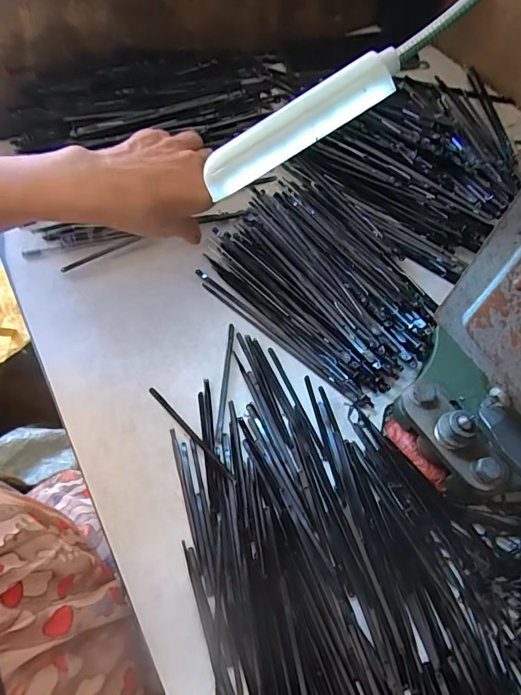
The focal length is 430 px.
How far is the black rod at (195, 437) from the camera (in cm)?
31.8
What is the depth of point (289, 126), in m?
0.166
